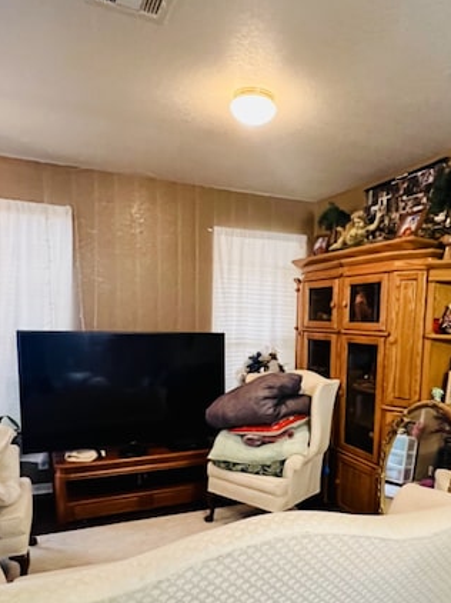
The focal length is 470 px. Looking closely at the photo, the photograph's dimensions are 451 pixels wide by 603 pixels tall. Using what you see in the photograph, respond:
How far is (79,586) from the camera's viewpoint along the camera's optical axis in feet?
3.22

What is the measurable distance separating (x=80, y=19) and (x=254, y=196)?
234cm

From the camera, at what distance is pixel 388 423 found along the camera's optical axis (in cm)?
267

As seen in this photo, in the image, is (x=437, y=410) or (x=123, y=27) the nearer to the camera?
(x=123, y=27)

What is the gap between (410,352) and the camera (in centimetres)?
260

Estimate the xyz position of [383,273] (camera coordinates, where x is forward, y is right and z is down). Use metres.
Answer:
(2.83, 0.98, -0.15)

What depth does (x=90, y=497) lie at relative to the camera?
314cm

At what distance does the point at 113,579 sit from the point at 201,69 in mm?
1999

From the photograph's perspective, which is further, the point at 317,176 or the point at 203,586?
the point at 317,176

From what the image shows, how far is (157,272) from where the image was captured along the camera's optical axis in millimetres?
3920

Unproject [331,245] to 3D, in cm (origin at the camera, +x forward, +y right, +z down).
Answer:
(360, 83, -39)

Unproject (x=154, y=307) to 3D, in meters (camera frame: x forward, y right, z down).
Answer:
(3.91, -0.53, 0.10)

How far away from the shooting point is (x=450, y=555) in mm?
1283

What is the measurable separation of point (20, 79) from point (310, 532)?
2.38m

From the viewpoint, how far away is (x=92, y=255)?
3.80 meters

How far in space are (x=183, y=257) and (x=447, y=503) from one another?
293 centimetres

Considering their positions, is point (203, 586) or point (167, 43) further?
point (167, 43)

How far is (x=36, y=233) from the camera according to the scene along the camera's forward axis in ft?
12.1

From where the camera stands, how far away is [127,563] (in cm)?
102

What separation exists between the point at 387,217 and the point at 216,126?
127 cm

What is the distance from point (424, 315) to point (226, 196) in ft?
6.93

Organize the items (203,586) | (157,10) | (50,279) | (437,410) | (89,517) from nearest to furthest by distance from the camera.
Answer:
(203,586) → (157,10) → (437,410) → (89,517) → (50,279)

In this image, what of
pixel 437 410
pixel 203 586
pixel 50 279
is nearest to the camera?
pixel 203 586
